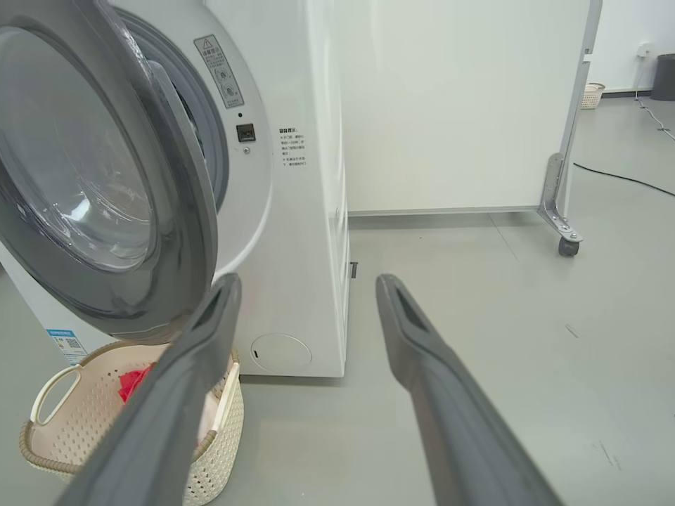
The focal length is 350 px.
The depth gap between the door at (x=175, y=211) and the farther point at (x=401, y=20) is 56.8 cm.
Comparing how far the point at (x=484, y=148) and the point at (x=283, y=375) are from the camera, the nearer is the point at (x=283, y=375).
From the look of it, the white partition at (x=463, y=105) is 93.9 cm from the camera.
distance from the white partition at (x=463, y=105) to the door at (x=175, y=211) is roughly 86.6 cm
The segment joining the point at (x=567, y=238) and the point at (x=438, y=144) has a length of 41.0 cm.
